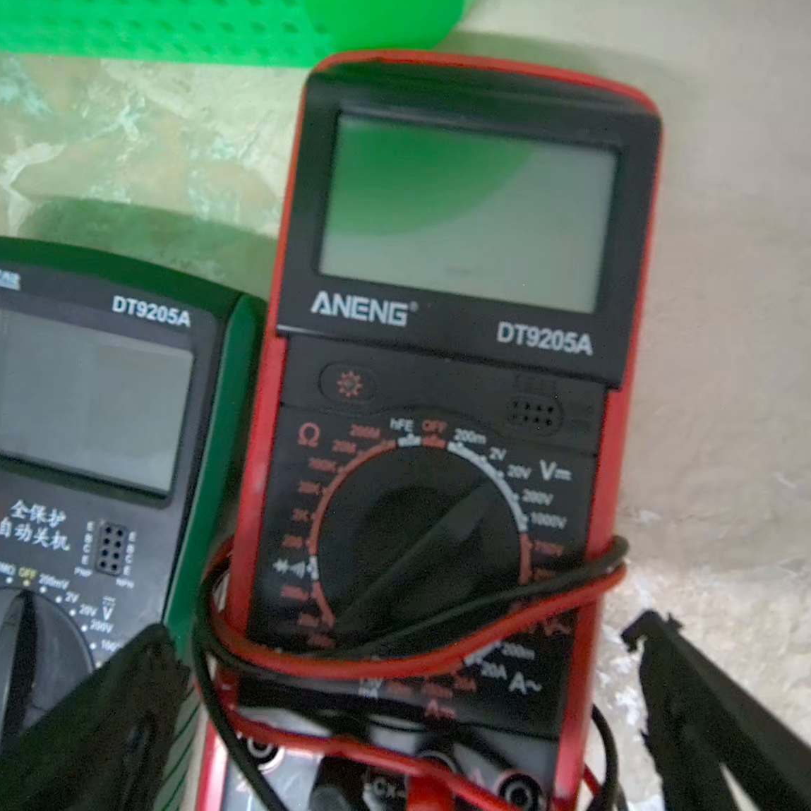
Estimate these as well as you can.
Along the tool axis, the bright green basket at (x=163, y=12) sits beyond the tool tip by 0.081 m.
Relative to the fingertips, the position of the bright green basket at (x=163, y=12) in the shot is higher.
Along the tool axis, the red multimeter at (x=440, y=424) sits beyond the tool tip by 0.030 m.
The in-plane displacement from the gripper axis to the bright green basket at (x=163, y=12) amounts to 0.062 m left and 0.113 m up.
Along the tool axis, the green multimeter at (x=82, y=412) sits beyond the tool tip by 0.043 m.
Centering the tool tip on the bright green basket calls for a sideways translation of 0.062 m left.
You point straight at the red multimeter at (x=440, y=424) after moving 0.007 m right and 0.033 m up.
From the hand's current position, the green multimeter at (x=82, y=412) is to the left.
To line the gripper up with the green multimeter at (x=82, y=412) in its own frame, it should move 0.084 m left and 0.028 m up.
